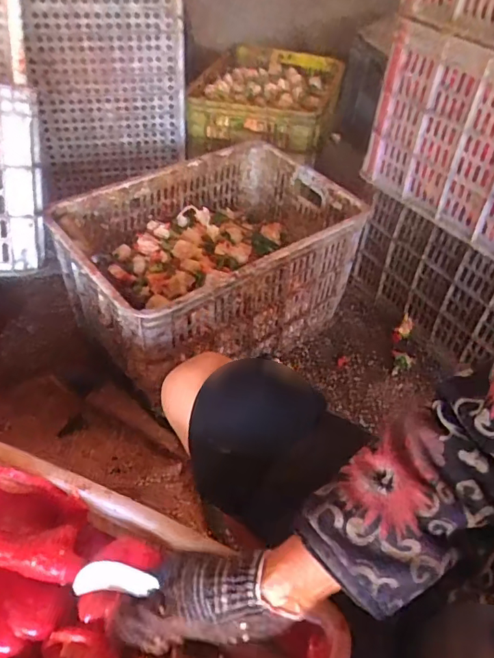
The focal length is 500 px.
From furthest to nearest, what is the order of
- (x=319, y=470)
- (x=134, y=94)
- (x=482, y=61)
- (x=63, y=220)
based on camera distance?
(x=134, y=94)
(x=63, y=220)
(x=482, y=61)
(x=319, y=470)

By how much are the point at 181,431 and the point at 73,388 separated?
1.381ft

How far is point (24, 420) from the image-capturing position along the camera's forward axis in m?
1.02

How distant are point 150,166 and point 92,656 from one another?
1.10m

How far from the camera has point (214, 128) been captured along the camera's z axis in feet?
4.10

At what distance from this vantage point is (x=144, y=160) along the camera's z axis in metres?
1.24

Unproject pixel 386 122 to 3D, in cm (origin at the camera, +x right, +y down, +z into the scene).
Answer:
(25.3, -37.5, 89.7)

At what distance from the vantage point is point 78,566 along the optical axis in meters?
0.47

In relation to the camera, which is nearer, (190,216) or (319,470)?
(319,470)

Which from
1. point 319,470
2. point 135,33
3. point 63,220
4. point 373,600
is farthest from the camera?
point 135,33

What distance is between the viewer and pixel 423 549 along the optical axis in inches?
13.99

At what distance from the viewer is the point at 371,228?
3.703 feet

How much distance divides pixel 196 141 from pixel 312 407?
3.249 ft

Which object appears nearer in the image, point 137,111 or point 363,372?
point 363,372

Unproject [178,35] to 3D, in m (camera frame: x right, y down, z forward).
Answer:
(-0.140, -0.597, 1.009)

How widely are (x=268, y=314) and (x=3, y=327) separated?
0.58 metres

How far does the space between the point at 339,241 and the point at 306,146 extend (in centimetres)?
48.2

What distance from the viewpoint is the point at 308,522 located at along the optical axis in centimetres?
37.1

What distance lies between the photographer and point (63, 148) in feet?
3.82

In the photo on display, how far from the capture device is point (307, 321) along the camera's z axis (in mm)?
1070

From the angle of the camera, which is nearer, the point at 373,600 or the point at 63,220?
the point at 373,600

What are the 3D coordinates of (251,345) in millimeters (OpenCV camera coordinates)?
(9, 31, 954)

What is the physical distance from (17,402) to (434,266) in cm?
90.6
